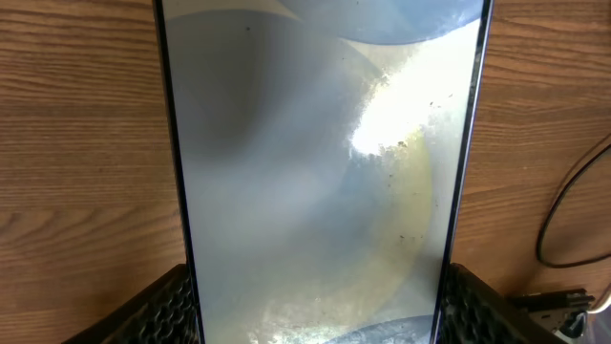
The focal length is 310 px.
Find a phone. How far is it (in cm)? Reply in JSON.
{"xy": [321, 87], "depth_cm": 7.8}
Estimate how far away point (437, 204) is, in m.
0.088
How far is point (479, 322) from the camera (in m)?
0.072
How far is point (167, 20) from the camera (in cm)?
7.2
